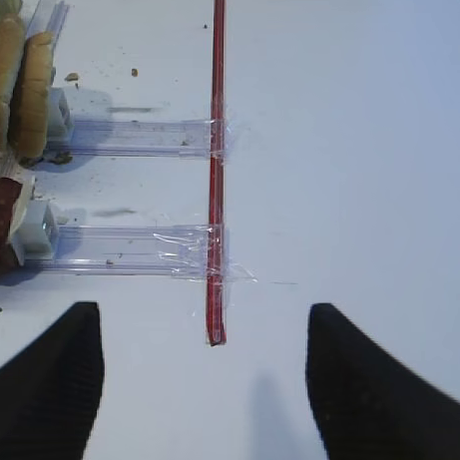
[INFO] fingertips to the red strip along approach axis: 6.0 inches.
[INFO] left/right shift for the red strip: 0.3 inches right.
